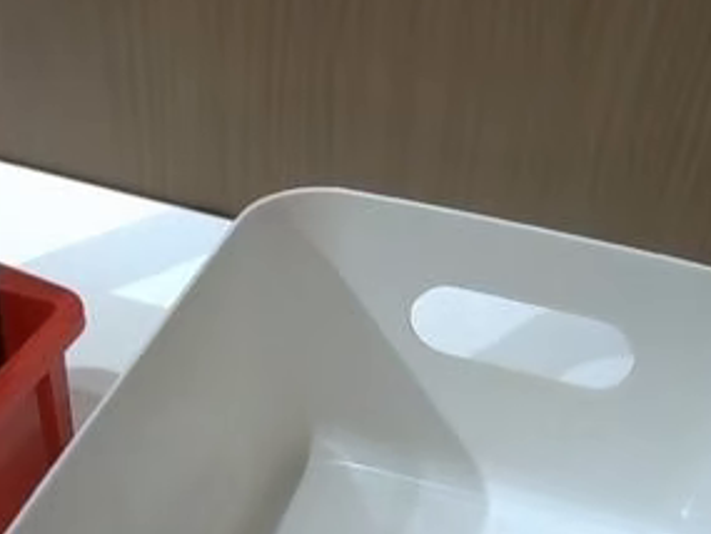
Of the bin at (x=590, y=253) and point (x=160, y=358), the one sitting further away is the bin at (x=590, y=253).
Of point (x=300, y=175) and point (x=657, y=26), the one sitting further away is point (x=300, y=175).
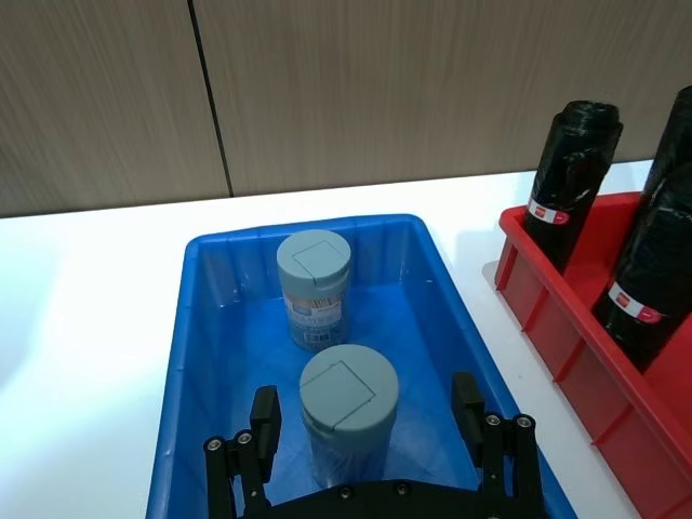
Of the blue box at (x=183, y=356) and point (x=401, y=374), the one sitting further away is point (x=401, y=374).
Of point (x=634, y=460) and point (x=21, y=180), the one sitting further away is point (x=21, y=180).
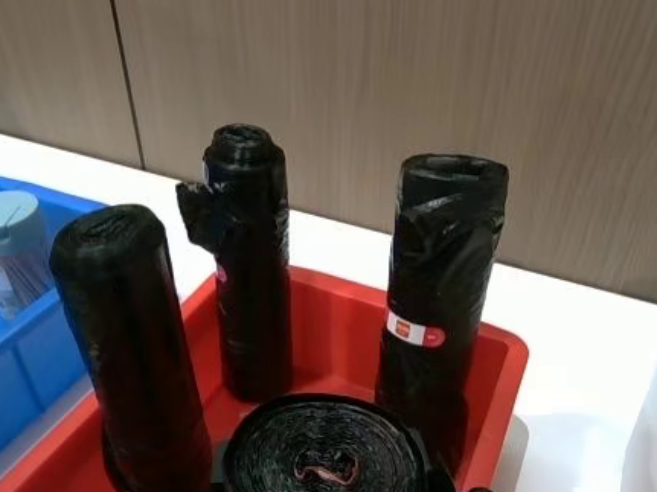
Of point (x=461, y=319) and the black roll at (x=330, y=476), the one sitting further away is point (x=461, y=319).
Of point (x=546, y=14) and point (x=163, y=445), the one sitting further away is point (x=546, y=14).
